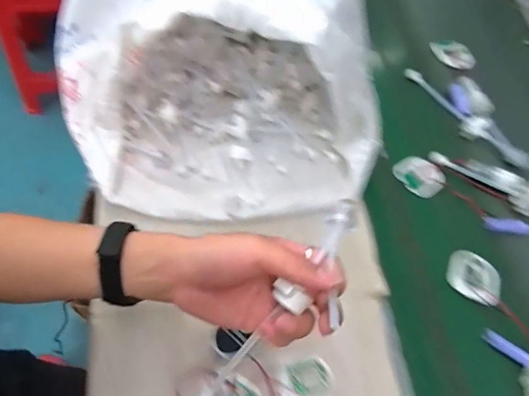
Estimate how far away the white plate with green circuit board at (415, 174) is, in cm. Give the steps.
Edge pixels: (403, 158), (437, 193)
Physical size ≈ 6.9 cm
Size in the image = √((437 - 403)² + (193 - 158)²) = 49 px
Focal length ≈ 400 px
Depth = focal length · physical size / size in the image = 400 · 6.9 / 49 = 56.3 cm
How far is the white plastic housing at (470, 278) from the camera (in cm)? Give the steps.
Edge pixels: (447, 264), (500, 293)
Physical size ≈ 7.6 cm
Size in the image = √((500 - 447)² + (293 - 264)²) = 60 px
Depth = focal length · physical size / size in the image = 400 · 7.6 / 60 = 50.7 cm
